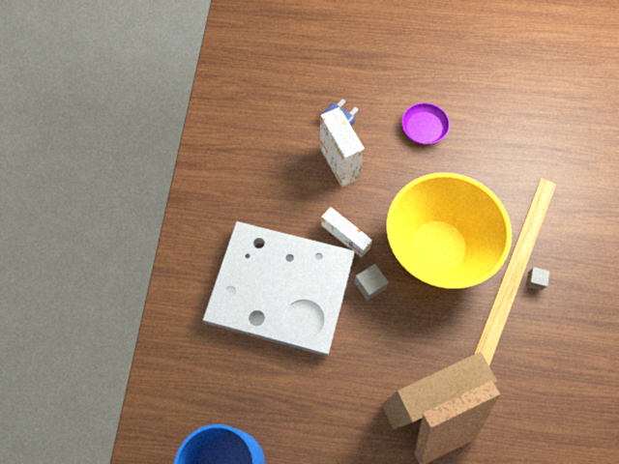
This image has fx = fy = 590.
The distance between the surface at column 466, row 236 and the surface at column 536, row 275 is 9.6 cm.
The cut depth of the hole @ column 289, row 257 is 1.0 cm.
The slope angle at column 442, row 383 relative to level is 0 deg.
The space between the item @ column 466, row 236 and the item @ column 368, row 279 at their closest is 2.9 cm.
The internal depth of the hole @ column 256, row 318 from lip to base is 1.9 cm.
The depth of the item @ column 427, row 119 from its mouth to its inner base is 1.1 cm.
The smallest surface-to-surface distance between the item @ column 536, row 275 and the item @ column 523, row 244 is 0.6 cm.
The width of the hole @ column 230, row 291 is 1.4 cm.
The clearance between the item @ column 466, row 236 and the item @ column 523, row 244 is 4.2 cm.
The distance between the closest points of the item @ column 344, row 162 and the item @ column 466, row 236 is 6.6 cm.
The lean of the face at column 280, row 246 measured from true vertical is 90 deg.
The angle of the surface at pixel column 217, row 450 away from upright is 90 deg.
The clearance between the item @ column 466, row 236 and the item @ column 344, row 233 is 2.8 cm.
